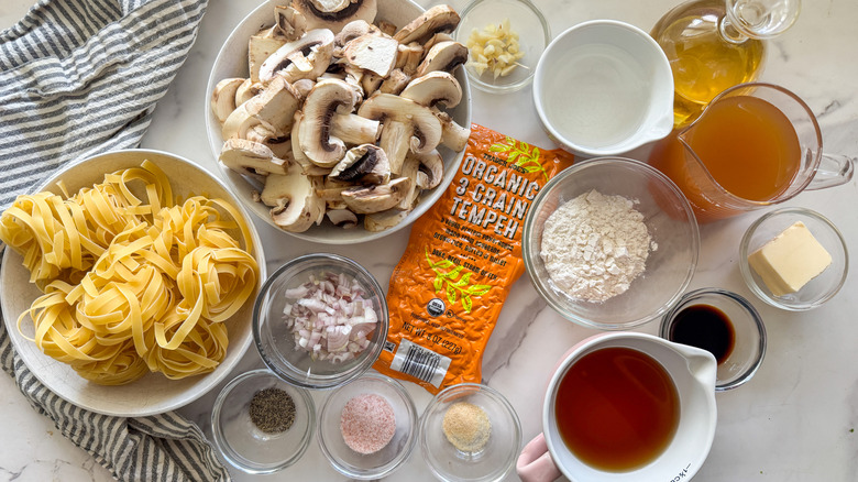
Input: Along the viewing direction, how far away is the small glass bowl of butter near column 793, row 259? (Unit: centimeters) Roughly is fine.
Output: About 56 cm.
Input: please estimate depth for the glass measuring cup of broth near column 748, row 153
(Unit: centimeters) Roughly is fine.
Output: 55 cm, roughly.
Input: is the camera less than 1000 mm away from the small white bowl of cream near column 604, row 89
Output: yes
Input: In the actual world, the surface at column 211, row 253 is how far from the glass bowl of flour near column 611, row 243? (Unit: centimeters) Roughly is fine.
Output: ~27 cm
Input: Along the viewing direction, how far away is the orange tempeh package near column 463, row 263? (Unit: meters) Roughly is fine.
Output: I'd say 0.59 m.
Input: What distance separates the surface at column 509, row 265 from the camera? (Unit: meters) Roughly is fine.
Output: It's roughly 0.59 m from the lens.
